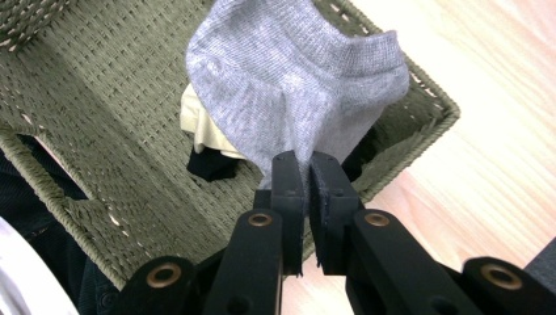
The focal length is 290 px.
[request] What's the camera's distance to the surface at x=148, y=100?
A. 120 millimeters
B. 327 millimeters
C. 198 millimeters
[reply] B
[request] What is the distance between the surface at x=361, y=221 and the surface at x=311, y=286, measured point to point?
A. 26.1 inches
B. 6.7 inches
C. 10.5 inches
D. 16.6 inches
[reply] C
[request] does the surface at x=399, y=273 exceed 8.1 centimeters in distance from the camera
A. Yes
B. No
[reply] B
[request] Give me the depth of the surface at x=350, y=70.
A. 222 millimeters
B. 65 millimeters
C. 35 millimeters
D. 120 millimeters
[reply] D
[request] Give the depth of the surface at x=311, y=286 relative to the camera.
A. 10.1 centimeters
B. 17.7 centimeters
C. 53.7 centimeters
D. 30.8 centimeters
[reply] D
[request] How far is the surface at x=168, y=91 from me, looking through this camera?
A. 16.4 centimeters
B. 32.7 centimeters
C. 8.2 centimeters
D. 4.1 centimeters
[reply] B
